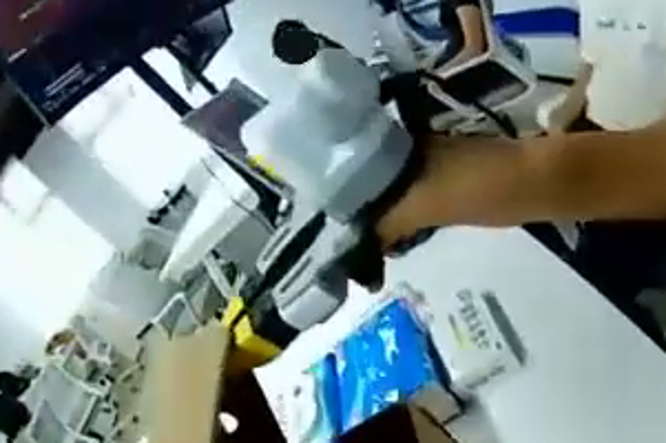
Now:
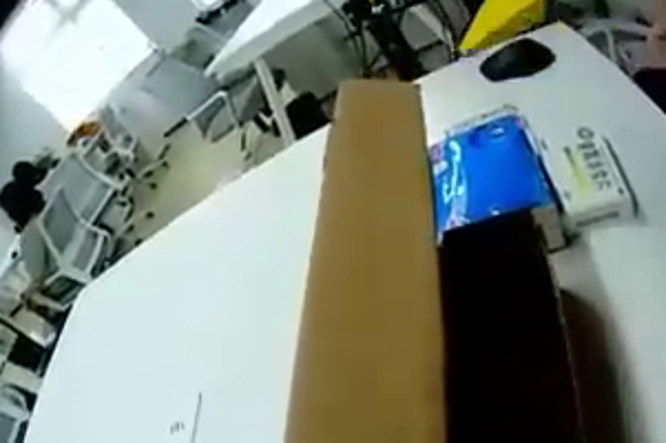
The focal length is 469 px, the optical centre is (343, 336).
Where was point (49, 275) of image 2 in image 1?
out of view
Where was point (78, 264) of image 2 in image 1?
out of view
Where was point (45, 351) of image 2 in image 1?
out of view
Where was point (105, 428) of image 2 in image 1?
out of view
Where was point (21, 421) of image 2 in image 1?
out of view
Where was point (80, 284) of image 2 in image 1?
out of view
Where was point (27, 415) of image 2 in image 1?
out of view
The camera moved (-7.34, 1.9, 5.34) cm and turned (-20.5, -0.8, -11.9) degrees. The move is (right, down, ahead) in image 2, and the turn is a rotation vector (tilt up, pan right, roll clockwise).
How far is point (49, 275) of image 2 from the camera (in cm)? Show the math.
Same point in image 1: out of view, so can't triangulate
Depth by eye: about 237.4 cm
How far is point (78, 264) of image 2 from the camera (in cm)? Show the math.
Same point in image 1: out of view, so can't triangulate
Depth by eye: about 247.7 cm
